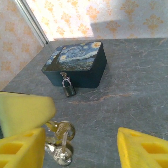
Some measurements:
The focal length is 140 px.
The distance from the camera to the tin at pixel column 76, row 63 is 381 millimetres.
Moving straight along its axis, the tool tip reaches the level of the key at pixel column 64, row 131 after 14 millimetres.
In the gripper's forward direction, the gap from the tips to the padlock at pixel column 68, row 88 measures 281 millimetres.
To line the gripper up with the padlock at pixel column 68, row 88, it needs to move 37 millimetres left.
